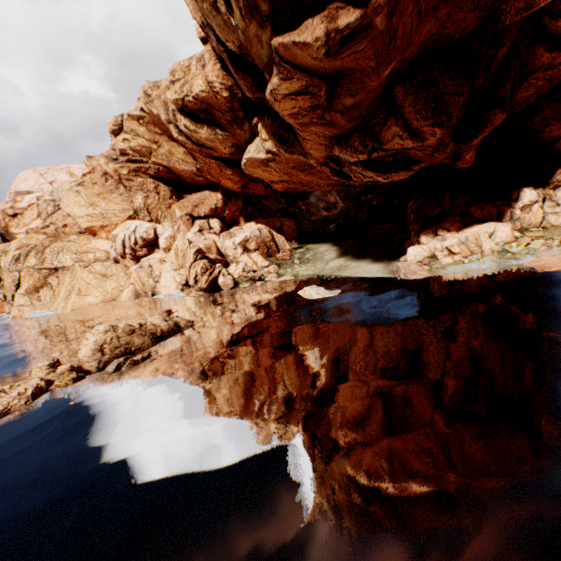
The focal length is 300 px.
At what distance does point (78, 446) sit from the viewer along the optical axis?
11829 mm

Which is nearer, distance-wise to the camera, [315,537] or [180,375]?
[315,537]

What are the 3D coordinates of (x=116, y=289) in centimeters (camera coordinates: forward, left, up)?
(5400, 3004, -171)

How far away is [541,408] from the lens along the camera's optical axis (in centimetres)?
942

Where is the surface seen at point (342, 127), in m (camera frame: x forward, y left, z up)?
(28.21, -5.78, 14.34)

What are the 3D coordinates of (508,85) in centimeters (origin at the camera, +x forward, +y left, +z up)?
(2639, -1995, 1698)

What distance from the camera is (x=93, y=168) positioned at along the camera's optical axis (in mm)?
59074

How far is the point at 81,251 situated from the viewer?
195ft

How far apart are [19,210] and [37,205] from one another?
151 inches

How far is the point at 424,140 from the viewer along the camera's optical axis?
89.6ft

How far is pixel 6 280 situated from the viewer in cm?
5658

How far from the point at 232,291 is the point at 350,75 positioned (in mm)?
27536

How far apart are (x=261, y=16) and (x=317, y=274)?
1104 inches

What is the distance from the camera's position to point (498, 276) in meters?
24.8

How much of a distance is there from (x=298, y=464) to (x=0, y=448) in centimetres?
1340

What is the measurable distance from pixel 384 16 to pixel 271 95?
9.20 metres

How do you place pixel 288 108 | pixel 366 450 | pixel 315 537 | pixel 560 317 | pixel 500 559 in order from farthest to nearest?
1. pixel 288 108
2. pixel 560 317
3. pixel 366 450
4. pixel 315 537
5. pixel 500 559

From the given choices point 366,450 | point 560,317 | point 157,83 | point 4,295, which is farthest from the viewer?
point 4,295

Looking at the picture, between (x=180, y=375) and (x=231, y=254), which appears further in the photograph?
(x=231, y=254)

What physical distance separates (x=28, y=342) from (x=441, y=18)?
47.6m

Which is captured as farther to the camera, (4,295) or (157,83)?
(4,295)

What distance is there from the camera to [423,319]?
724 inches

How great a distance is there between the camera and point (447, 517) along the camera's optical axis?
6644 millimetres
